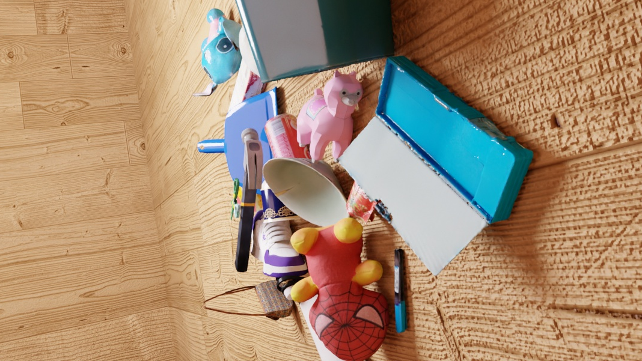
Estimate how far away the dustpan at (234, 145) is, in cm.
122.4
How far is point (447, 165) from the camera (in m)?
0.640
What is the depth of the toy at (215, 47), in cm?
135.8
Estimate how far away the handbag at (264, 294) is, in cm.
119.1
